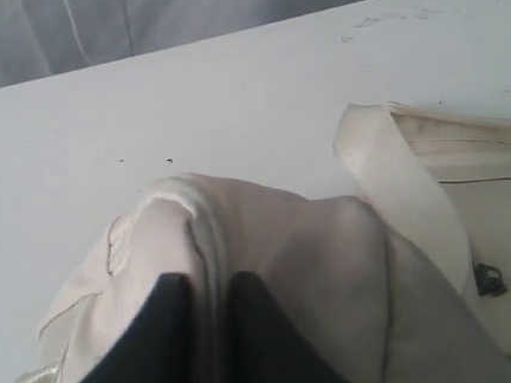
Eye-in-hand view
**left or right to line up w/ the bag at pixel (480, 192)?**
Right.

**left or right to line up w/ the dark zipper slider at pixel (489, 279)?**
Right.

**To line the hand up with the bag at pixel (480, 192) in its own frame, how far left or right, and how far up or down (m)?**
0.155 metres right / 0.060 metres down.

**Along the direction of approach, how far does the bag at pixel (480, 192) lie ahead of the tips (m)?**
Approx. 0.200 metres.

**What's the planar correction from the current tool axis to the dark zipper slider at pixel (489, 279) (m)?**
0.143 metres right / 0.088 metres down.

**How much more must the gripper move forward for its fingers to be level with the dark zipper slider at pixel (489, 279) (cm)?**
Approx. 15.4 centimetres.

